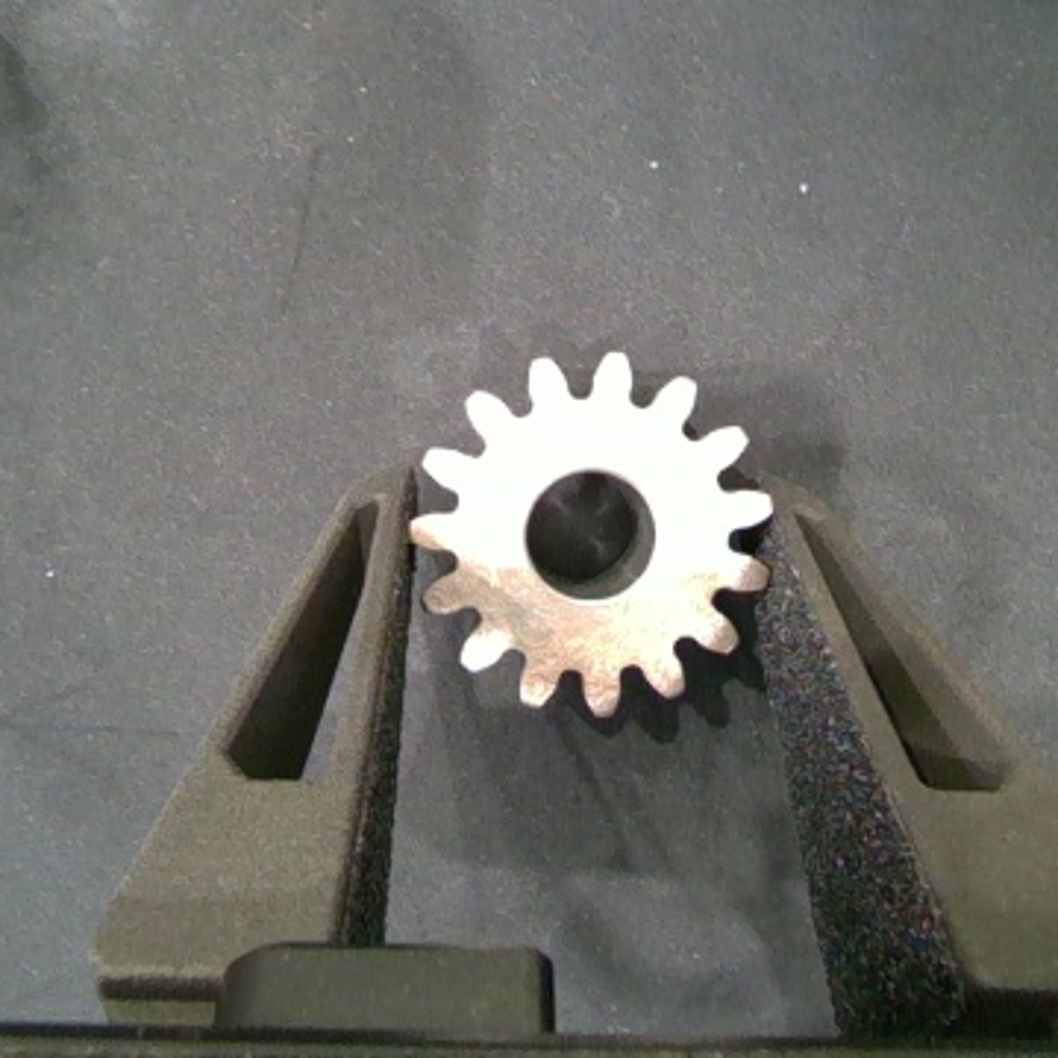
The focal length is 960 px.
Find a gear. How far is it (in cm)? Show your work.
Pixel: (601, 627)
Opposite edges: (569, 669), (622, 353)
Size in the image = √((622 - 569)² + (669 - 353)²) = 320 px
Physical size ≈ 3.8 cm
Distance from the camera = focal length × physical size / size in the image = 960 × 3.8 / 320 = 11.4 cm
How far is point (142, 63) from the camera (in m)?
0.14
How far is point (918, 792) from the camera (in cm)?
7.6
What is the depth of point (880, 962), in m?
0.08
